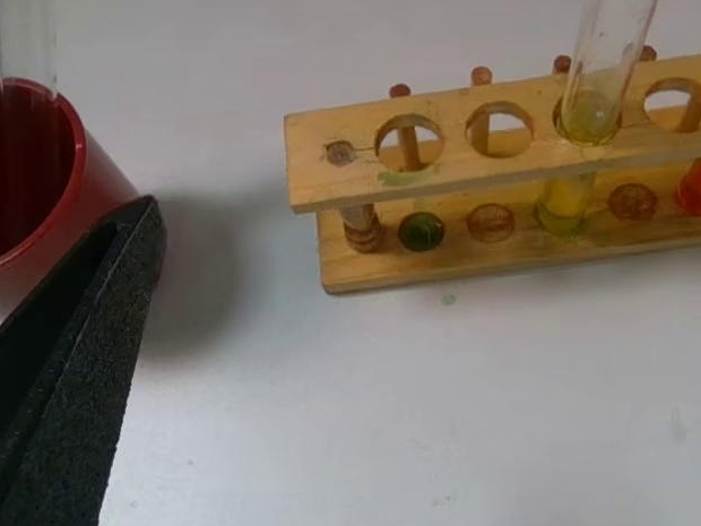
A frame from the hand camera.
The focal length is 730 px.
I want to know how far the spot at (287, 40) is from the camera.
The camera is 38.3 cm from the spot at (287, 40).

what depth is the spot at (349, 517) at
Approximately 28.3 cm.

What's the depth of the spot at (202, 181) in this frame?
I'd say 35.6 cm.

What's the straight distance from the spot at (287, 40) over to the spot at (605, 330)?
They're about 21.8 cm apart.

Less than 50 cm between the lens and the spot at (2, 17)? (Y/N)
Y

